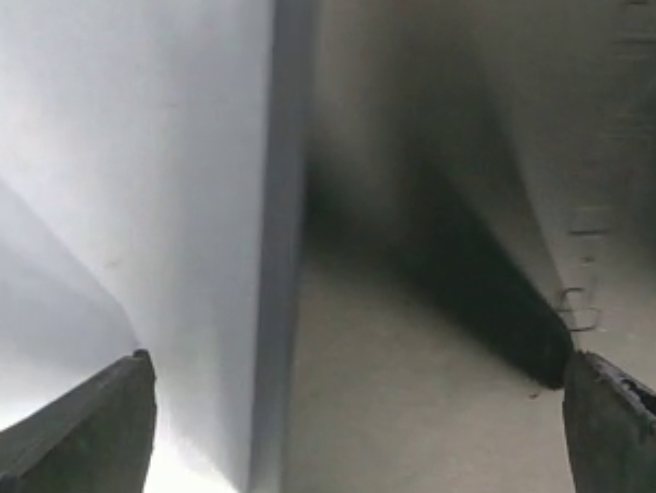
Q: What's the camera's distance to the surface at (73, 256)? (Unit: mm) Digits only.
A: 139
Q: How far from the camera would you say the surface at (208, 186) is? (Unit: mm) Digits only.
A: 140
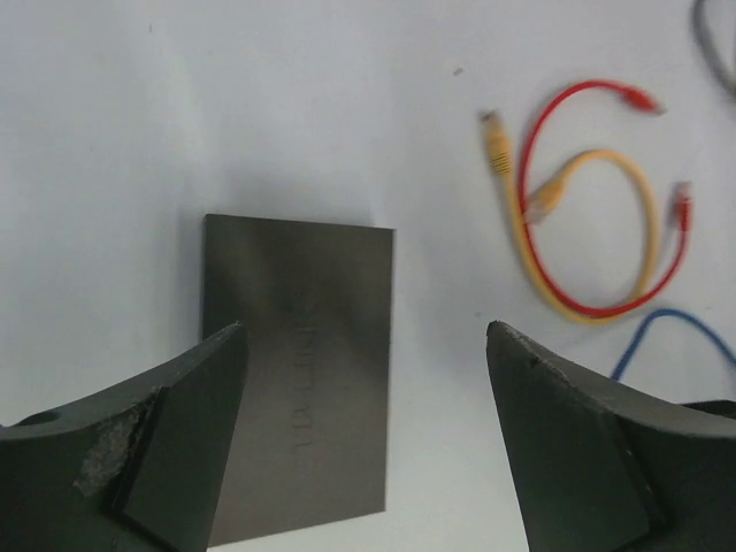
Q: What's the camera's distance to the surface at (401, 17)? (Unit: mm) Digits only.
A: 277
Q: How far from the camera would you say the surface at (641, 316) is? (Unit: mm) Digits only.
A: 377
